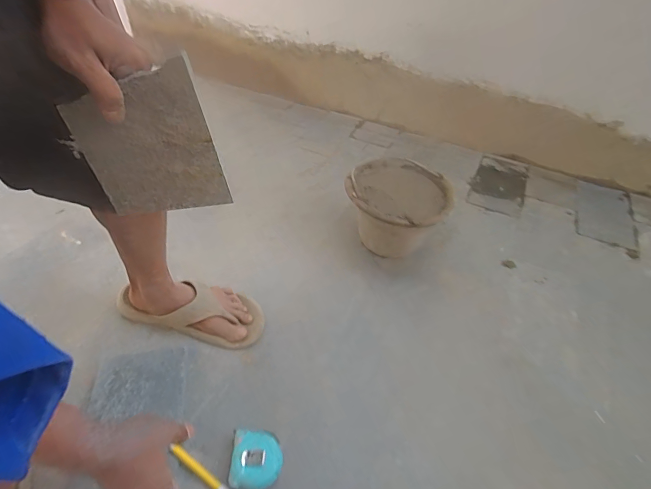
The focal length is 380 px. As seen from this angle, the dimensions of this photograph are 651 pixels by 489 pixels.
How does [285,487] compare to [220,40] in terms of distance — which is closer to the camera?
[285,487]

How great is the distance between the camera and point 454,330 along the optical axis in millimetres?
791

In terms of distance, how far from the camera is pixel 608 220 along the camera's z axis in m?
1.072

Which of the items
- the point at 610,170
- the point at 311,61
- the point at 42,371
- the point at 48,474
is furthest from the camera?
the point at 311,61

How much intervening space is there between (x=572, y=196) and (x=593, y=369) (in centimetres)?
63.3

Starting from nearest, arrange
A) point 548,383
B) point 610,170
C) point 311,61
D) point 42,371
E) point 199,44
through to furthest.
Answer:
point 42,371, point 548,383, point 610,170, point 311,61, point 199,44

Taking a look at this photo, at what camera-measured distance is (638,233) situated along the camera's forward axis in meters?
1.027

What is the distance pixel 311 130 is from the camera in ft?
4.717

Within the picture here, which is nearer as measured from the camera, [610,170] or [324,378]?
[324,378]

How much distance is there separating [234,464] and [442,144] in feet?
3.862

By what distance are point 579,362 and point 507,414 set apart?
0.188 metres

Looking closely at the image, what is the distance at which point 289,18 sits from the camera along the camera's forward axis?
1.381m

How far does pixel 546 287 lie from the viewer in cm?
88.1

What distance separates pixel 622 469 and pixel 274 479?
559mm

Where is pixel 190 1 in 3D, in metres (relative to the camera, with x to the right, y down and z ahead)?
(-0.527, -0.950, 1.473)

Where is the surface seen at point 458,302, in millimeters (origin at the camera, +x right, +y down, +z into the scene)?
(298, 131, 839)

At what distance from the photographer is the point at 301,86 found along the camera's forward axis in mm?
1459

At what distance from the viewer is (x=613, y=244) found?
998 mm

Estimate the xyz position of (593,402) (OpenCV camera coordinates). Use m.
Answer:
(0.490, 0.288, 0.679)

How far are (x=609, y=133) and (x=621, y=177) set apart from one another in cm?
16.2

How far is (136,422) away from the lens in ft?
1.330

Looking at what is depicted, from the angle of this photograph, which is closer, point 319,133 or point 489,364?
point 489,364

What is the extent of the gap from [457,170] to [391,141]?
0.254 m
